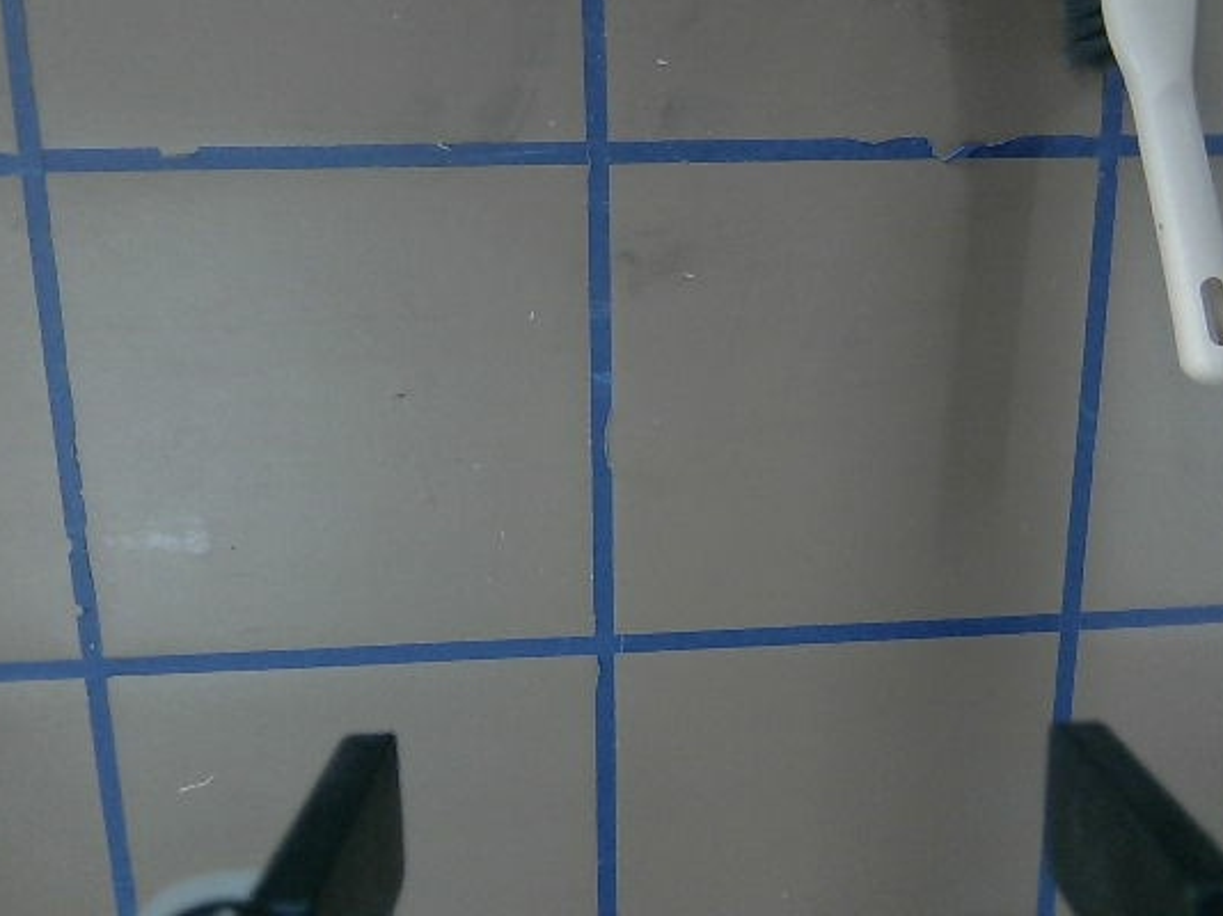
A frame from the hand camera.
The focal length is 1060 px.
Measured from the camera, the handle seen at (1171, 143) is 429 mm away.
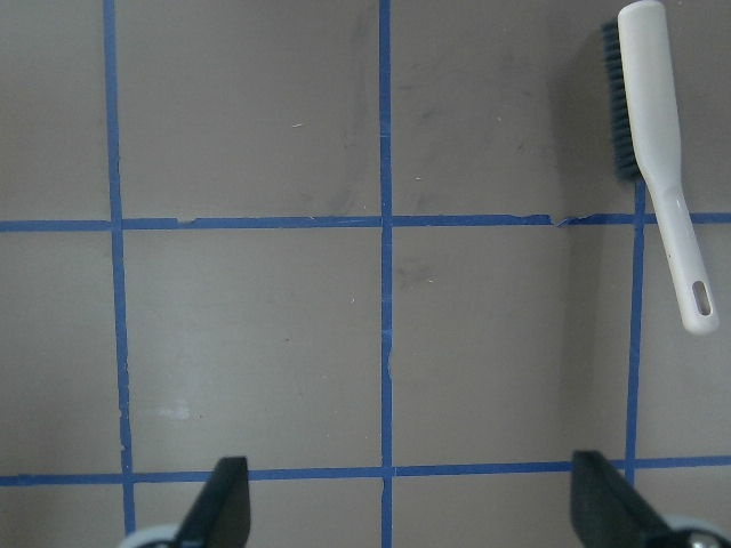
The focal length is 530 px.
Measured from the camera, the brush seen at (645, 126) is 435 mm away.
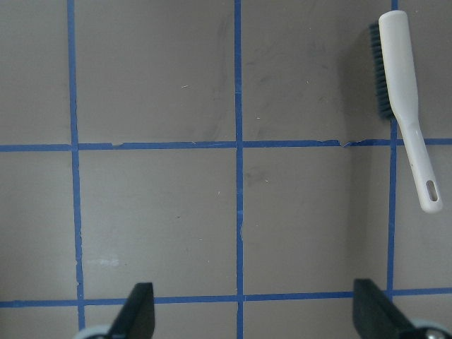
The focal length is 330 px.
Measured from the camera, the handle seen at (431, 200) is 421 mm away.
